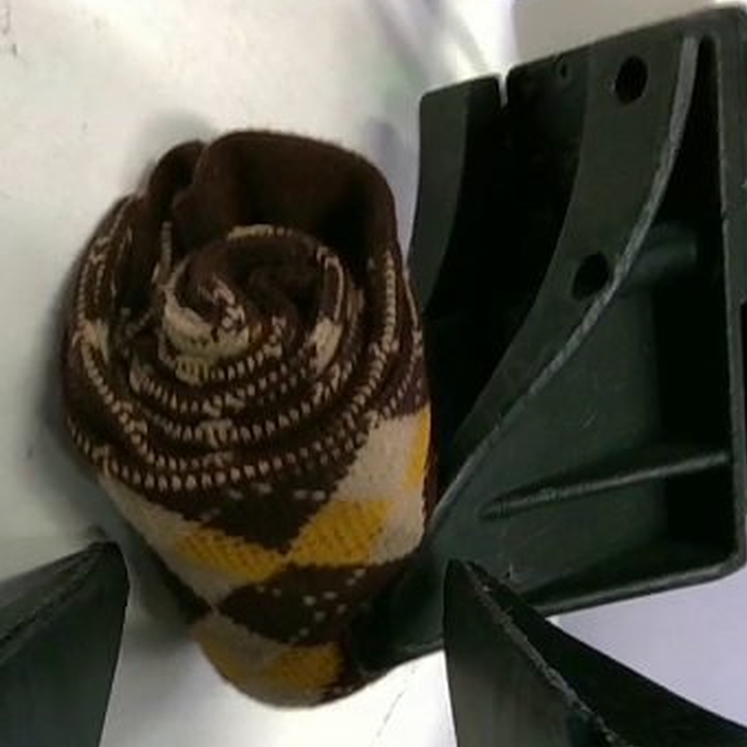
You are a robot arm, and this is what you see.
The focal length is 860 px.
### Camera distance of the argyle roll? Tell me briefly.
Somewhere near 0.118 m.

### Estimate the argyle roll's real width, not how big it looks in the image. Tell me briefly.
I'd estimate 0.054 m.

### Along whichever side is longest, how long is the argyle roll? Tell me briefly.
0.098 m end to end.

